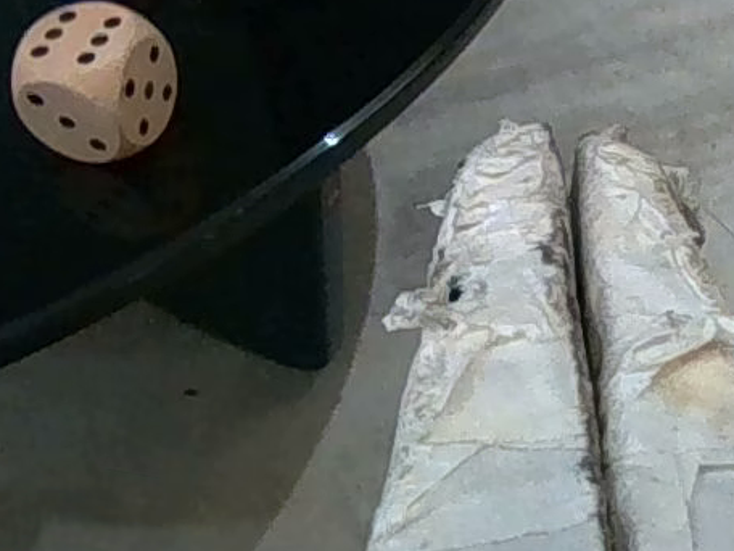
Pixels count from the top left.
Prompt: Would the die at pixel column 95, row 66 make it through a 100 millimeters-wide passage?
Response: Yes.

